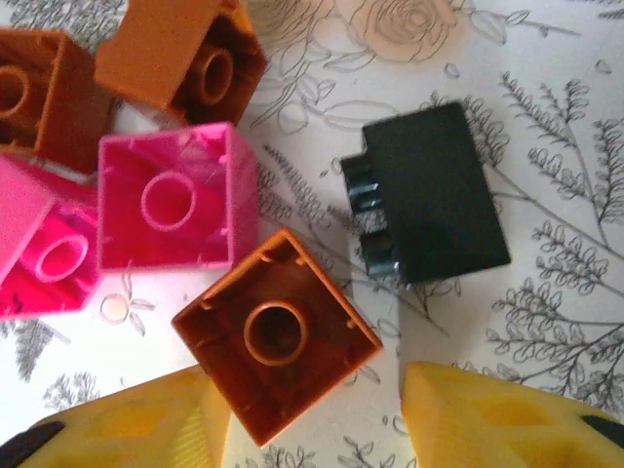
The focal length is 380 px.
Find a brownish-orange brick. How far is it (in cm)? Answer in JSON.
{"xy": [278, 341], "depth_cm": 9.4}
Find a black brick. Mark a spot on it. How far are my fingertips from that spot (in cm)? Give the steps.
Where the fingertips would meet: at (319, 378), depth ≈ 9.3 cm
Black brick: at (429, 195), depth ≈ 6.8 cm
Forward = object depth − fingertip depth = 6.8 − 9.3 = -2.5 cm
Right of the fingertips ≈ 1.9 cm
Down from the fingertips ≈ -4.2 cm
Distance = √(forward² + right² + down²) = √((-2.5)² + 1.9² + (-4.2)²) = 5.2 cm
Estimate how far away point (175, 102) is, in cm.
8.9
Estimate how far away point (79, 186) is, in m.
0.09
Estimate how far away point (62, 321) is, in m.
0.11
